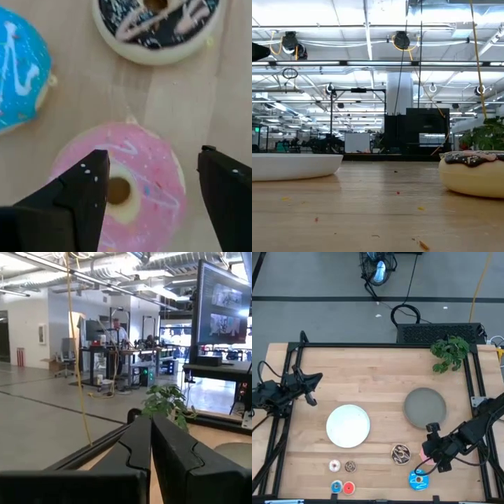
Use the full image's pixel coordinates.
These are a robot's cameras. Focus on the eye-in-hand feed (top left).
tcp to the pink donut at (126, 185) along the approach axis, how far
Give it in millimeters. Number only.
31

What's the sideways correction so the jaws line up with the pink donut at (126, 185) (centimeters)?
1.2 to the left

